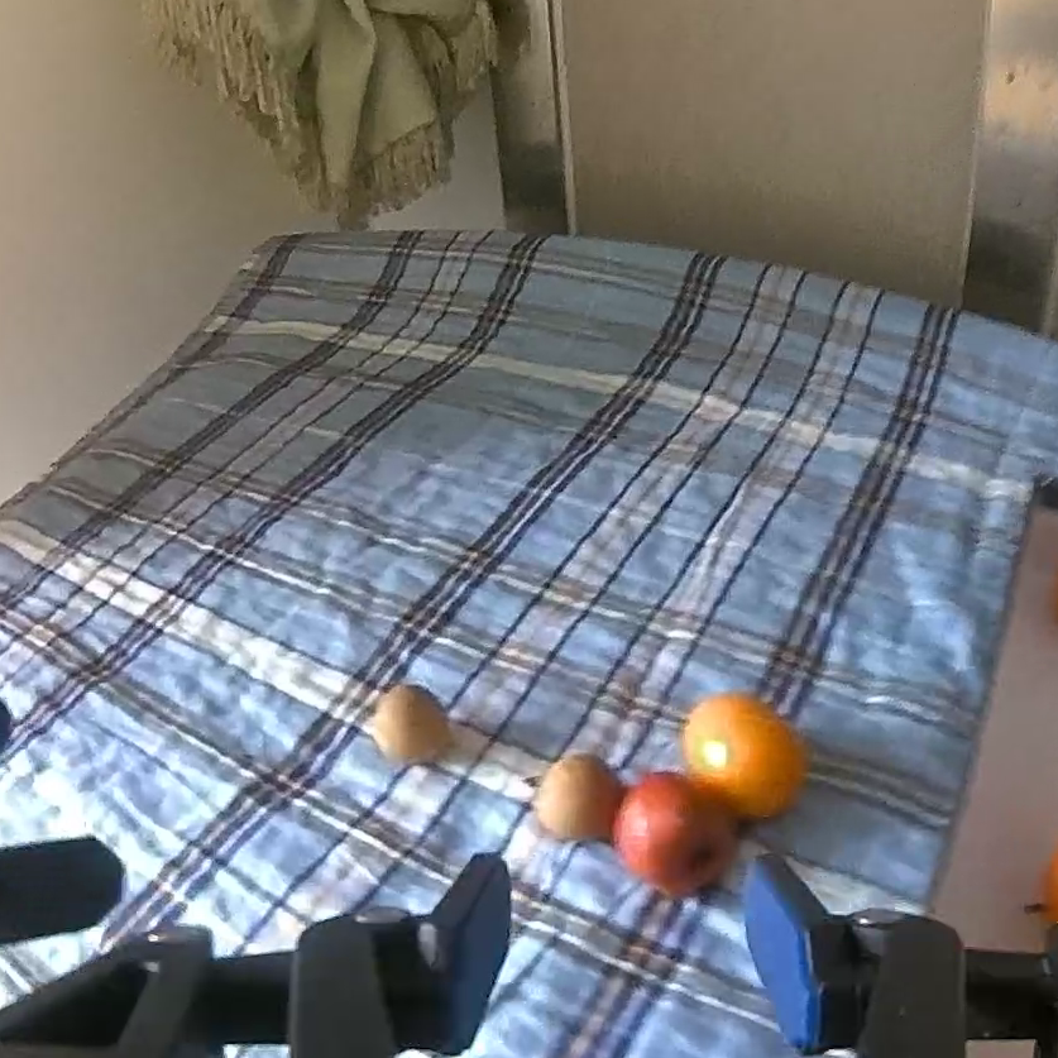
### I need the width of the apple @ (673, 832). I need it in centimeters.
3.4 cm

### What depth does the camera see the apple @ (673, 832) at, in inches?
9.3 in

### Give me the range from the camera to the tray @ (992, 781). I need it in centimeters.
26.6 cm

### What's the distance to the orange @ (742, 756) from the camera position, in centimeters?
25.3 cm

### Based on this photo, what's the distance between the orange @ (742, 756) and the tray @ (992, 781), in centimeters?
8.1 cm

